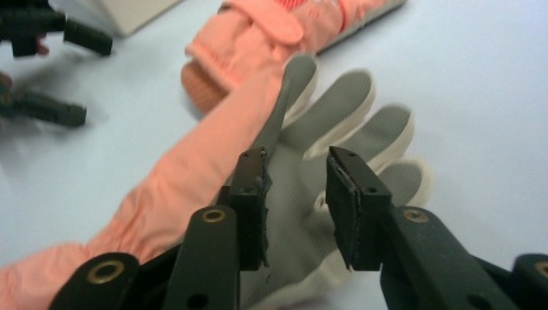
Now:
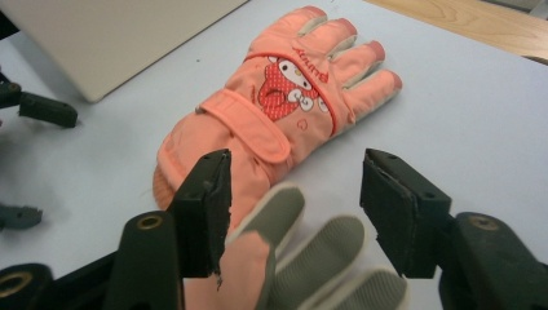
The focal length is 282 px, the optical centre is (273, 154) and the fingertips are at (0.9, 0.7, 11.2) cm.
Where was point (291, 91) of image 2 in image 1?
out of view
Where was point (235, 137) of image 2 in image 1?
[254, 23]
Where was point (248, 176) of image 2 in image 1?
[265, 54]
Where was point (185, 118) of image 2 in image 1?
[211, 17]
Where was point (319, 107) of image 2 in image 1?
[330, 1]
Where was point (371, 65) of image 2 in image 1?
out of view
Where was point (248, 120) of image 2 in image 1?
[266, 8]
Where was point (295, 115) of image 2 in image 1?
[307, 6]
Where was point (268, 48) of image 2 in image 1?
out of view
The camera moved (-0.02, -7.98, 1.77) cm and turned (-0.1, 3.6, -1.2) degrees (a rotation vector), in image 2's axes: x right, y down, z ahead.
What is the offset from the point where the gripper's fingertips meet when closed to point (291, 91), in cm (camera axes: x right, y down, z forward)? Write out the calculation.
Match in image 1: out of view, so can't triangulate
Depth by eye: about 18.5 cm
Right of the camera = (x - centre x) * depth / focal length = (291 - 273) * 18.5 / 282 = 1.2 cm
Down from the camera = (y - centre y) * depth / focal length = (91 - 154) * 18.5 / 282 = -4.1 cm
From the fingertips = (right, down, depth) - fingertips = (1.2, -4.1, 18.5) - (0.9, 0.7, 11.2) = (0.3, -4.8, 7.3) cm
Between the fingers? no
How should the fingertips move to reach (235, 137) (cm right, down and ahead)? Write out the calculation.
Match in image 1: (254, 23)
Lens distortion: small
Corrected for the turn = (254, 23) rotated by (0.1, -3.6, 1.2) degrees = (239, 21)
Parallax in y = 21 - 137 = -116 px
Pixels from centre = 21 - 154 = -133 px
Depth = (focal length * move down - pixels from centre * move ahead) / parallax = (282 * (-7.98) - (-133) * 1.77) / (-116) = (-2250.36 - (-235.41)) / (-116) = -2014.95 / (-116) = 17.4 cm
Right of the camera = (x - centre x) * depth / focal length = (235 - 273) * 17.4 / 282 = -2.3 cm
Down from the camera = (y - centre y) * depth / focal length = (137 - 154) * 17.4 / 282 = -1.0 cm
From the fingertips = (right, down, depth) - fingertips = (-2.3, -1.0, 17.4) - (0.9, 0.7, 11.2) = (-3.2, -1.7, 6.2) cm
Between the fingers? no
